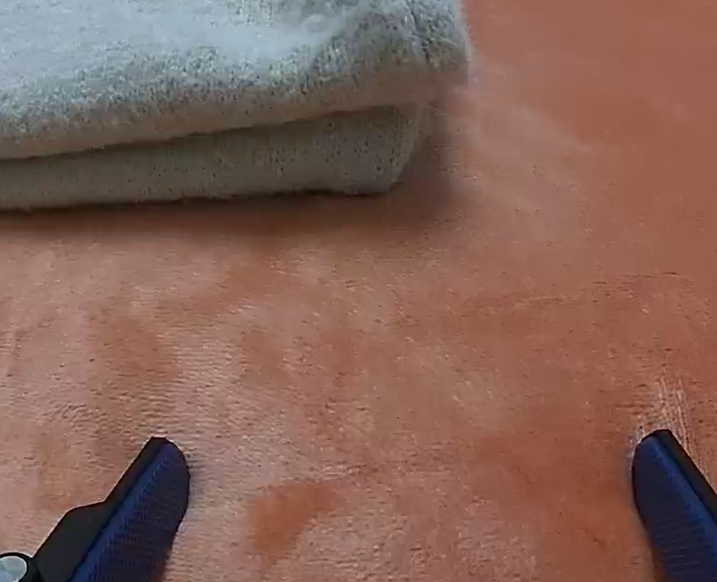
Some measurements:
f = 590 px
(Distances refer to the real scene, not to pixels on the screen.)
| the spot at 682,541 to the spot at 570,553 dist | 2.1 centimetres |
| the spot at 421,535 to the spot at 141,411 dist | 6.4 centimetres |
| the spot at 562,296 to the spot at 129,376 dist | 10.2 centimetres |
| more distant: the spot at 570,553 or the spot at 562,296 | the spot at 562,296 |
